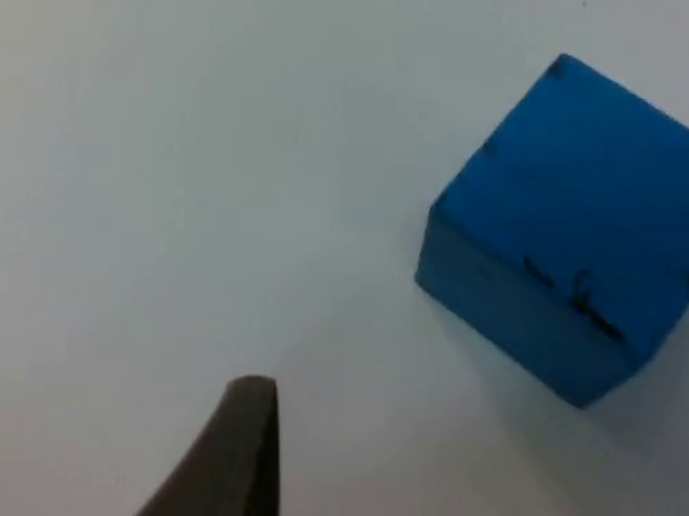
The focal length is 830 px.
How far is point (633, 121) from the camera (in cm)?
17.0
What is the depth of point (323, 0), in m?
0.242
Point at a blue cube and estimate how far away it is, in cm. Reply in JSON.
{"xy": [582, 229], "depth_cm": 16.1}
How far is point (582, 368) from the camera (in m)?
0.173
